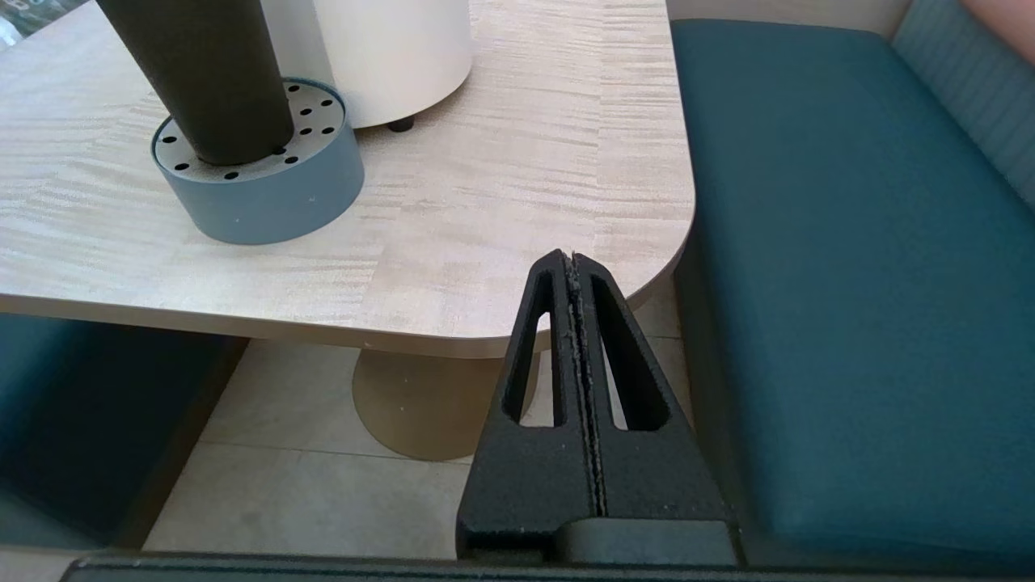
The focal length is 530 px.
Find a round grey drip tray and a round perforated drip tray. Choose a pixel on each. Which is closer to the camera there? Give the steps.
Round grey drip tray: at (256, 203), depth ≈ 31.2 cm
Round perforated drip tray: at (318, 111), depth ≈ 34.8 cm
Comparison: 31.2 < 34.8
Answer: round grey drip tray
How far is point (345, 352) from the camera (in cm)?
123.0
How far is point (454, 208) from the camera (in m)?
0.355
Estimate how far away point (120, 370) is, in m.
0.806
